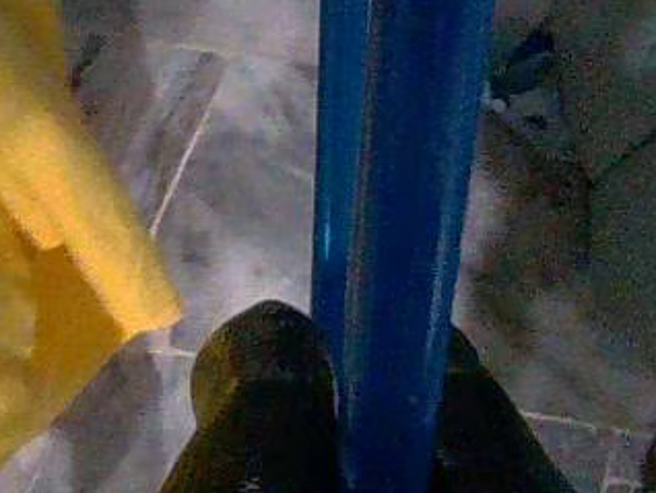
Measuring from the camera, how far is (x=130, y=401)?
69.8 centimetres

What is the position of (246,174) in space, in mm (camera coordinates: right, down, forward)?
(-75, -65, 763)

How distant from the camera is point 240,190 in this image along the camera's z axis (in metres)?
0.759

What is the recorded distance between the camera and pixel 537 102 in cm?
69.5

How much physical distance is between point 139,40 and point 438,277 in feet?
2.557

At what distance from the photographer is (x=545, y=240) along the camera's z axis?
2.481ft

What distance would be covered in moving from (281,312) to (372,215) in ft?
0.112

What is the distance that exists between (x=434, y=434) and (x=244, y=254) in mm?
685

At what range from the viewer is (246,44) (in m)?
0.792

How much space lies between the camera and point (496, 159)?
0.771 meters

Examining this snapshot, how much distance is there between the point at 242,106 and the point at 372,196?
73.4 cm

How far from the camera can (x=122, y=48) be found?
0.789 meters

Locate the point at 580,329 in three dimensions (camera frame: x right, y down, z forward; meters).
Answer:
(0.217, 0.072, 0.739)

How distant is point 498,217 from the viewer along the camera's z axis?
2.489 feet

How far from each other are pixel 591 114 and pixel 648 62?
11.2 cm

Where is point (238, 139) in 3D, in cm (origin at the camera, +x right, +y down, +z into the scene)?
(-8.3, -9.7, 77.0)

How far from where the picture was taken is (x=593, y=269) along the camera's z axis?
0.650 m
